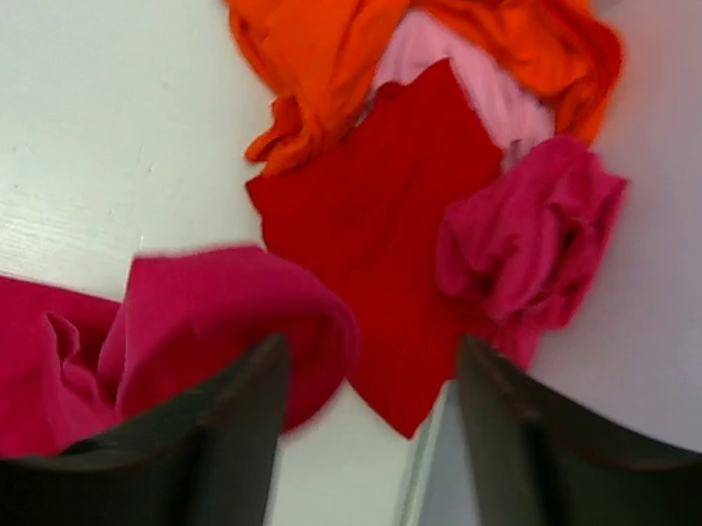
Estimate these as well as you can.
<question>if the hand moves 5 inches straight ahead, does it still fall short of the orange t-shirt at (333, 18)
Return a boolean.</question>
<answer>true</answer>
<question>How big is the sideways gap from the hand to the orange t-shirt at (333, 18), and which way?</question>
<answer>left 1.1 inches</answer>
